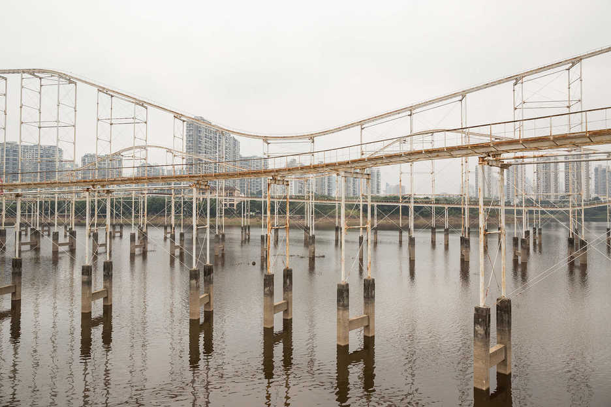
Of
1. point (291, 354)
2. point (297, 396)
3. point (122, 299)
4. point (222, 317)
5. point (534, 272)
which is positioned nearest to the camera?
point (297, 396)

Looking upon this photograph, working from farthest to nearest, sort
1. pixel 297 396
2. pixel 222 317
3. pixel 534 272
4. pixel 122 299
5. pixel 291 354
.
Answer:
pixel 534 272, pixel 122 299, pixel 222 317, pixel 291 354, pixel 297 396

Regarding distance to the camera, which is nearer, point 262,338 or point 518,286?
point 262,338

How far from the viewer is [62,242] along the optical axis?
4712cm

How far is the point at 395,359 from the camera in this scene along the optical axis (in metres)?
16.2

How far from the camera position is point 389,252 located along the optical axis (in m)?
50.0

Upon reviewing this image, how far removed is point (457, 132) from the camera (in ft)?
52.2

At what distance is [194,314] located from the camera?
66.1 feet

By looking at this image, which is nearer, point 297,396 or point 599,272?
point 297,396

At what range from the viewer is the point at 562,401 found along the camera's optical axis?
1280cm

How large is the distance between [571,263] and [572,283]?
32.1ft

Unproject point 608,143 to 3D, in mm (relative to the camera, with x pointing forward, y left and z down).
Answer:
(12438, -9762, -1948)

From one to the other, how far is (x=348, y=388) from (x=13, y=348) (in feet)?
48.9

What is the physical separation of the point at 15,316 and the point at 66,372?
9.54 meters

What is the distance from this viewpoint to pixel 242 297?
26.0 metres

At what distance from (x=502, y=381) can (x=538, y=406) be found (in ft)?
4.71

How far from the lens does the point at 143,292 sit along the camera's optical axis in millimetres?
27188

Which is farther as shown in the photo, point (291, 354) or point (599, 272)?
point (599, 272)

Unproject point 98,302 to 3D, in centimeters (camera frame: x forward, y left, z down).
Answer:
(2414, 1298, 623)

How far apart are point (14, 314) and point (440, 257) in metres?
40.6

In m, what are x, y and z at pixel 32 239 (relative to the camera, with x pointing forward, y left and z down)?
(50.34, 35.68, 4.65)

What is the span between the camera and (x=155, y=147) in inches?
1775

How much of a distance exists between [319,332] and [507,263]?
2949 centimetres
